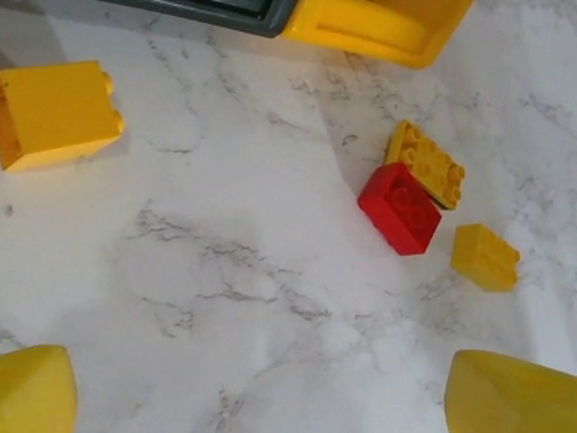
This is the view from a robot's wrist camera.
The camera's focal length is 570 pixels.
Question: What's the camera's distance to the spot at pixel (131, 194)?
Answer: about 9.9 in

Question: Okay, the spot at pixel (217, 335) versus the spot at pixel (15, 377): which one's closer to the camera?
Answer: the spot at pixel (15, 377)

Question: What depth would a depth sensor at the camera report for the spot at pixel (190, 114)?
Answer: about 10.9 in

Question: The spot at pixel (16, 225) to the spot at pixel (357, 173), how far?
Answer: about 7.9 in

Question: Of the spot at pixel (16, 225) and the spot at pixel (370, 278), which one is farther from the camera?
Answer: the spot at pixel (370, 278)

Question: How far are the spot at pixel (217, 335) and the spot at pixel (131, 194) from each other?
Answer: about 3.1 in

